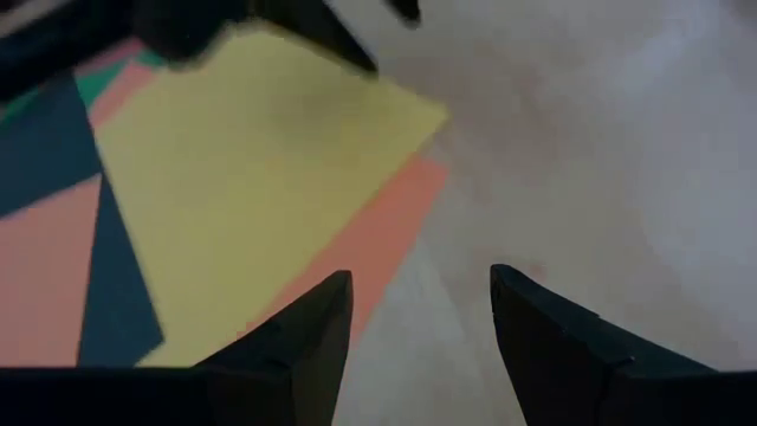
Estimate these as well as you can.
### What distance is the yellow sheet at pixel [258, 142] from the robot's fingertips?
Close to 17.1 centimetres.

